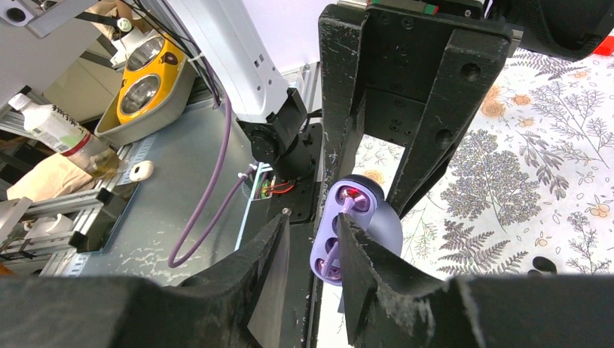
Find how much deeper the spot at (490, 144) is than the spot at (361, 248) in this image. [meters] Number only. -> 0.327
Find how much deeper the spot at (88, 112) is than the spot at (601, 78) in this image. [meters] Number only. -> 2.166
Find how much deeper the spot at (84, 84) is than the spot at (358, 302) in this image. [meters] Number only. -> 2.355
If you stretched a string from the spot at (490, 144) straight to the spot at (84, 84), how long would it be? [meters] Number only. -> 2.828
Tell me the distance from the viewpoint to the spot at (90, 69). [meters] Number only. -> 2.423
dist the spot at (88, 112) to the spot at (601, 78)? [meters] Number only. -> 3.040
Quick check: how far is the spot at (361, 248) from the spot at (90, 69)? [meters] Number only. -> 2.934
